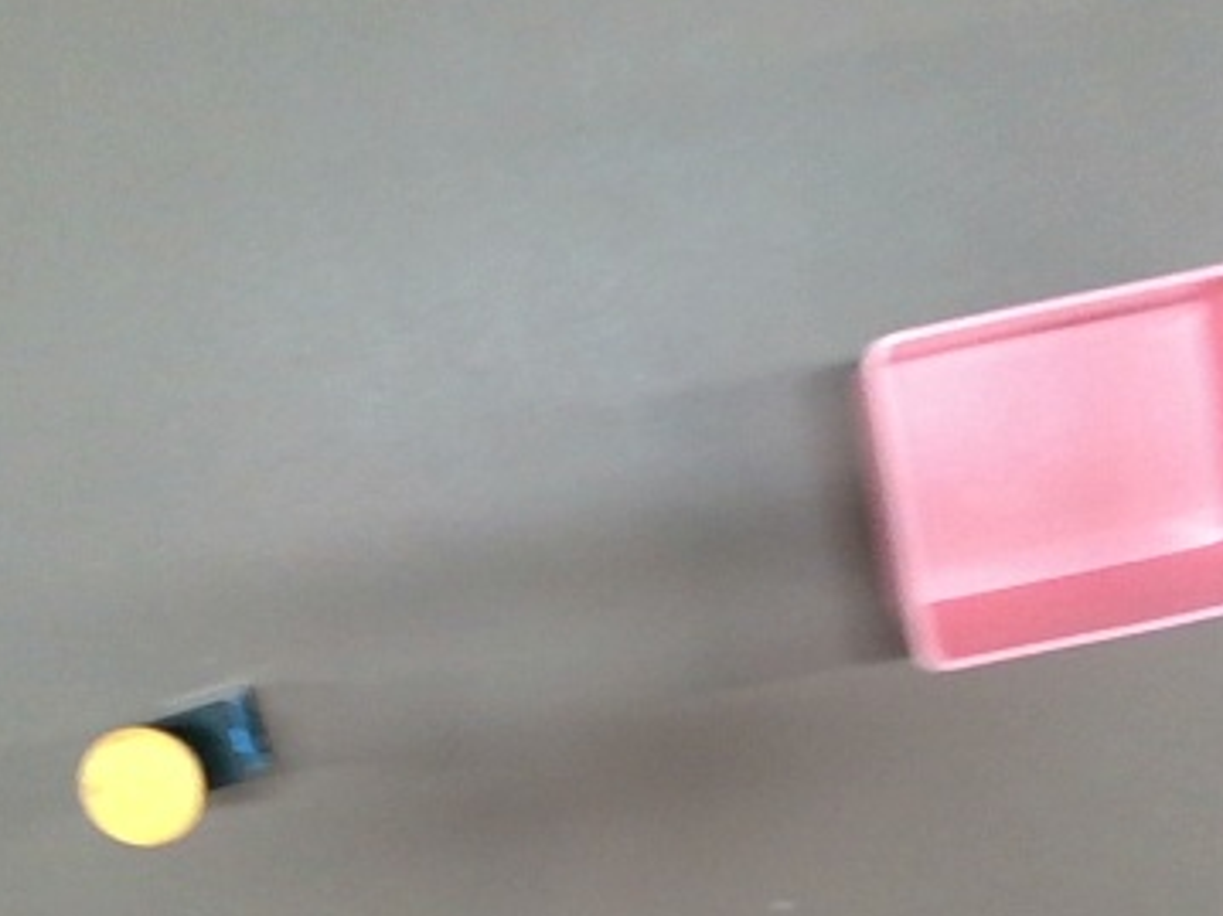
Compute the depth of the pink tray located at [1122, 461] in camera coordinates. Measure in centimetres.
48.2
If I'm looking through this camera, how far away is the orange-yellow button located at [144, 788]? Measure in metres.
0.421
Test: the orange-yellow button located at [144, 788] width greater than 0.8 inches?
Yes
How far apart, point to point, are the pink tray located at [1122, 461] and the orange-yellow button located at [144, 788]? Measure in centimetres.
36.2
